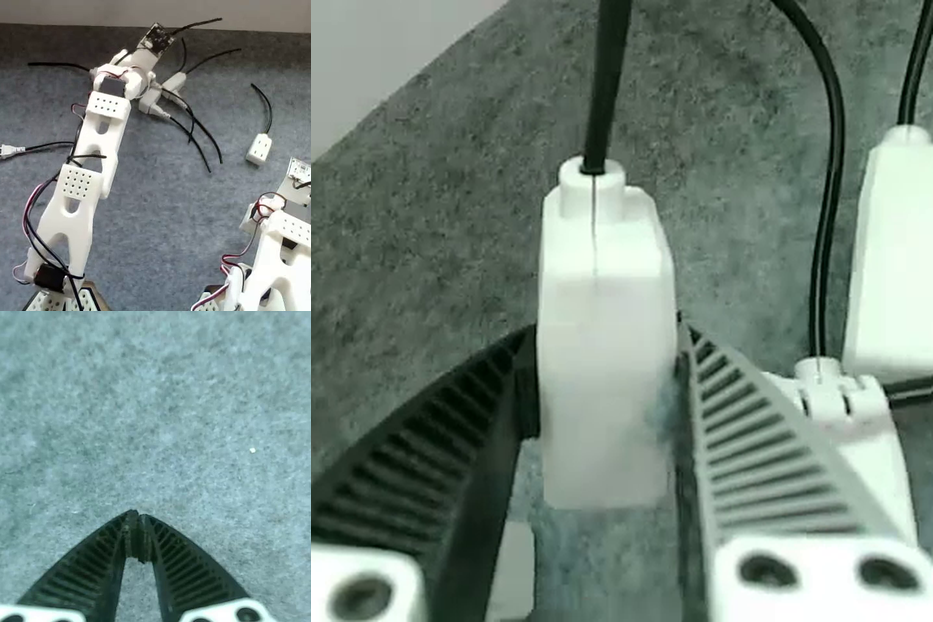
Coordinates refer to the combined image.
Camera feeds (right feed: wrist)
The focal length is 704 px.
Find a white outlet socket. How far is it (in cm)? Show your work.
Location: (604, 325)
Edge pixels: (536, 332), (675, 332)
Apparent size = 675 - 536 = 139 px
Actual size ~ 2.3 cm
Depth = focal length * actual size / apparent size = 704 * 2.3 / 139 = 11.6 cm
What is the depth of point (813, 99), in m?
0.181
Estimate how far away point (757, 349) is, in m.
0.163
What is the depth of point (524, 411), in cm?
12.0
